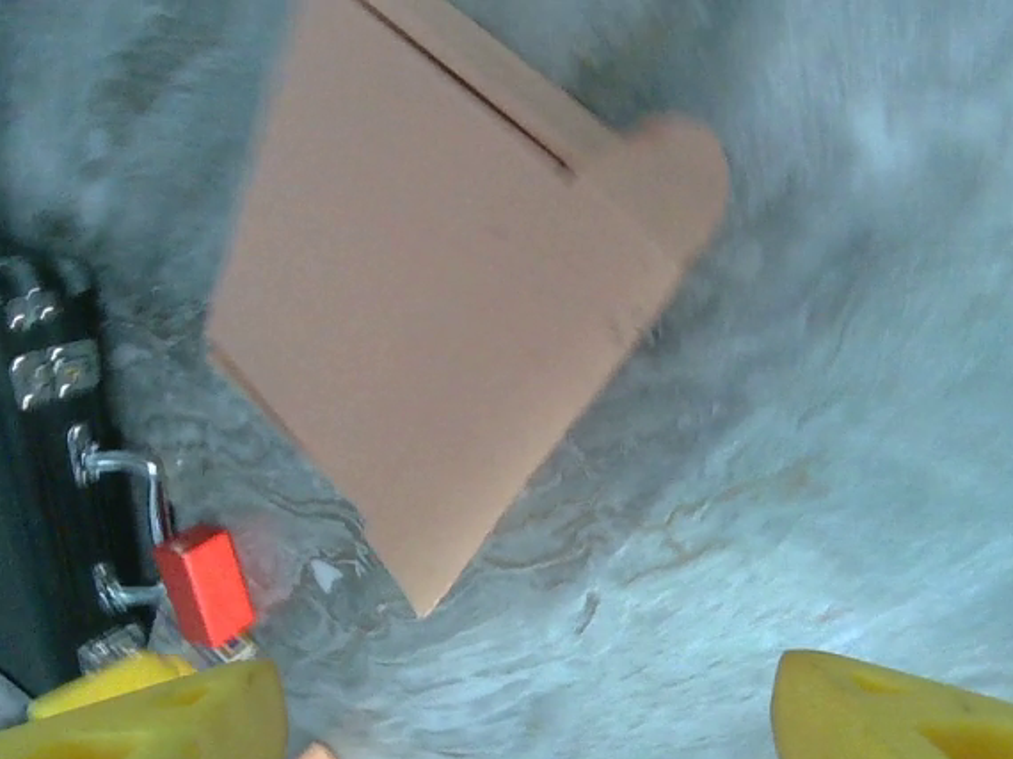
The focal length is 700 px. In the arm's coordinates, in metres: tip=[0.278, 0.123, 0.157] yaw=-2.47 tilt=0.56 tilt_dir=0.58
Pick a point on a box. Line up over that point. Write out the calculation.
Box: at (448, 303)
Spot straight below the gripper: (782, 383)
Error right in the picture: about -0.081 m
Error up in the picture: about 0.026 m
Picture right, in the arm's axes = (cos(yaw), sin(yaw)) = (cos(-2.47), sin(-2.47)) = (-0.783, -0.622)
Picture up, in the arm's axes = (-sin(yaw), cos(yaw)) = (0.622, -0.783)
Move = error right * picture right + error up * picture up = -0.081 * (-0.783, -0.622) + 0.026 * (0.622, -0.783) = (0.080, 0.030) m
Goal = tip + move = (0.278, 0.123) + (0.080, 0.030) = (0.358, 0.153) m
Length of the move = sqrt(0.080^2 + 0.030^2) = 0.085 m
Lined up to begin with (within 0.02 m)? 0.085 >= 0.02, so no
